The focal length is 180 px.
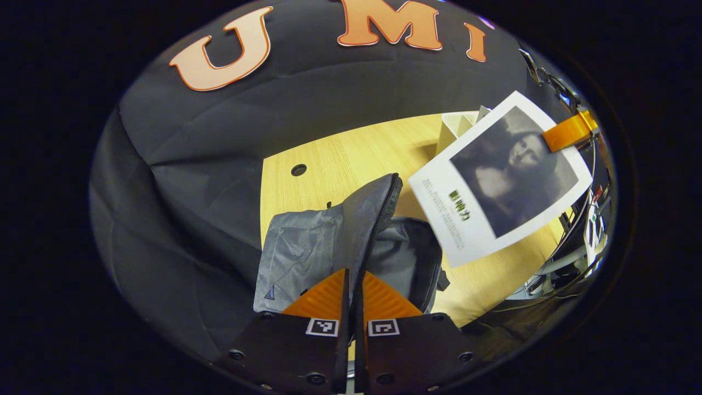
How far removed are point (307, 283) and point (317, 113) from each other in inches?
22.37

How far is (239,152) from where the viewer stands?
0.547m

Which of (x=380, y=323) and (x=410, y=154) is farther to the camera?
(x=410, y=154)

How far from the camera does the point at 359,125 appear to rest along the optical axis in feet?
2.068

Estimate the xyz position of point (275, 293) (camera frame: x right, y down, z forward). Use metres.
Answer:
(-0.151, 0.211, 0.288)

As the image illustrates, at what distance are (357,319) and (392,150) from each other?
576 millimetres

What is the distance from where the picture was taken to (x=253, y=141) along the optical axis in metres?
0.534

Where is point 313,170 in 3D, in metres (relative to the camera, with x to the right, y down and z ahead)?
(-0.119, -0.117, 0.560)

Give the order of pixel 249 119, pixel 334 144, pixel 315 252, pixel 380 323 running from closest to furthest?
pixel 380 323 → pixel 315 252 → pixel 249 119 → pixel 334 144

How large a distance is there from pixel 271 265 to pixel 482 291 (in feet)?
1.669

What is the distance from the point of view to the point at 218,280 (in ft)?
1.668

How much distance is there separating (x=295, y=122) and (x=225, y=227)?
2.106ft

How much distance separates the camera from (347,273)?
126 millimetres

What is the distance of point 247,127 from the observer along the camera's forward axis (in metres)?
0.466

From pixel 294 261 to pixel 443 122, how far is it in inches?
19.82

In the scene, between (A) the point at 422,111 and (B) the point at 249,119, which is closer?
(B) the point at 249,119

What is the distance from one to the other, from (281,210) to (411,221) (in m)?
0.363

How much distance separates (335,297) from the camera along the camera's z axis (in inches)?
3.77

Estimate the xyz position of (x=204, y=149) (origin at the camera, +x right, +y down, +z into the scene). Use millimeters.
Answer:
(-539, -219, 453)

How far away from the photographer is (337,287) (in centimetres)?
10.9

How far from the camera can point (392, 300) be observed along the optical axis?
3.57 inches

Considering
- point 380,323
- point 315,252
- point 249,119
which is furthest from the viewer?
point 249,119
